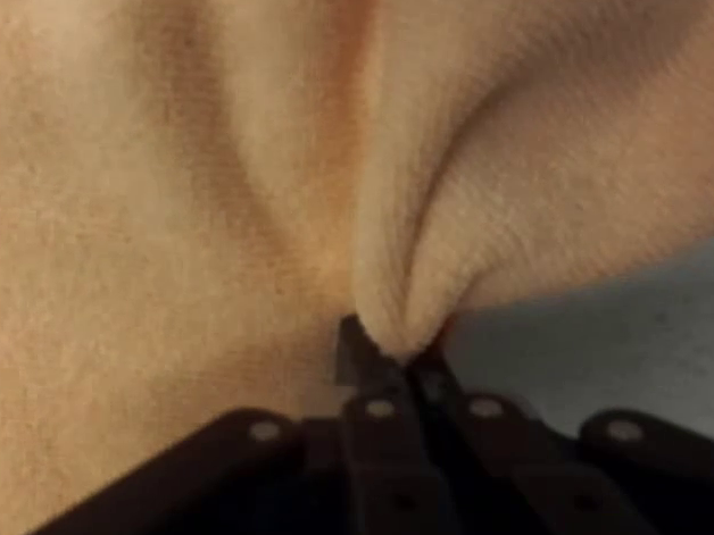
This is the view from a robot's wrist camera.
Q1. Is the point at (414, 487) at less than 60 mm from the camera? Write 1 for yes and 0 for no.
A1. 0

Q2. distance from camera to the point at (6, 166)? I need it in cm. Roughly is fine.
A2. 14

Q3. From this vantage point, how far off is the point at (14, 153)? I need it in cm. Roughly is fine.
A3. 14

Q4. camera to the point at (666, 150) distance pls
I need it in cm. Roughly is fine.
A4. 15

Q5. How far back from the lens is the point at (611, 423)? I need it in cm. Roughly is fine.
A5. 13

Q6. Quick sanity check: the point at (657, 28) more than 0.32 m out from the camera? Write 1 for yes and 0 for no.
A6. 0

